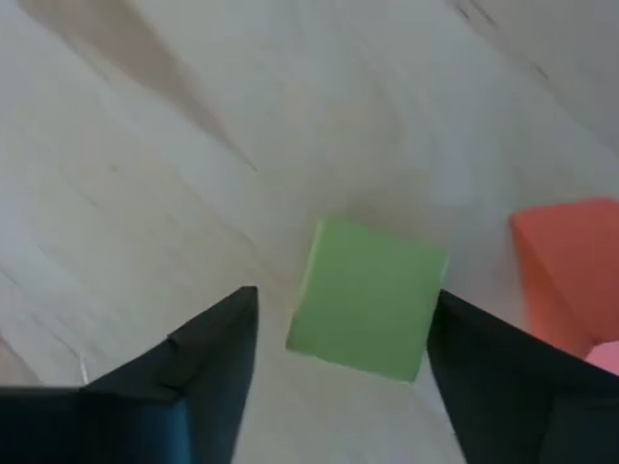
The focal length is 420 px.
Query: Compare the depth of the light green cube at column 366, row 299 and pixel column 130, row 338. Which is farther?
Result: Pixel column 130, row 338.
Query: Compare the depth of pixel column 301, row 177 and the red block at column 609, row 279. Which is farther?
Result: Pixel column 301, row 177.
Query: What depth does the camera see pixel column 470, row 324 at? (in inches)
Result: 3.3 inches.
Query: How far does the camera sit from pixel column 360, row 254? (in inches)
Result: 3.6 inches.
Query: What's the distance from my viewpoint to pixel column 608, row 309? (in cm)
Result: 9.3 centimetres.
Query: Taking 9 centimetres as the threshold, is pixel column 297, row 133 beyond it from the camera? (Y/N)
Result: Y.
